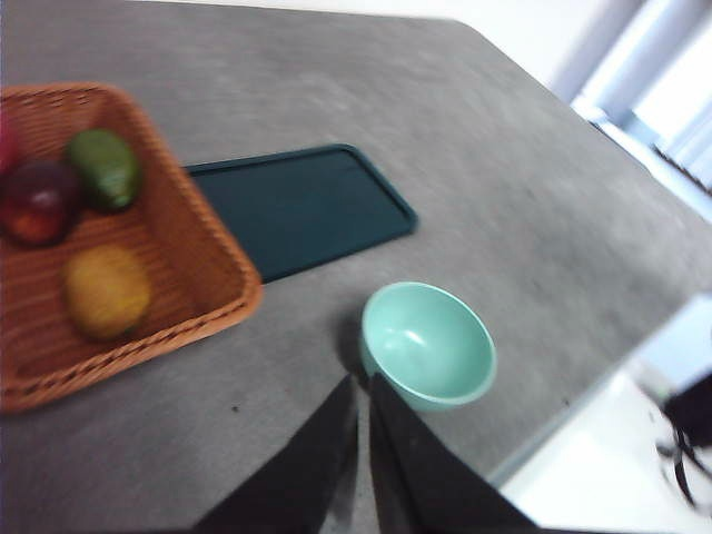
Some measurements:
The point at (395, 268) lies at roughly 22 in from the camera.
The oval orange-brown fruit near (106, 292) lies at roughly 14 in from the camera.
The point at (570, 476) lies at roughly 17 in from the camera.
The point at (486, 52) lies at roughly 43 in from the camera.
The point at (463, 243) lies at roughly 24 in from the camera.
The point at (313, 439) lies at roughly 4 in from the camera.
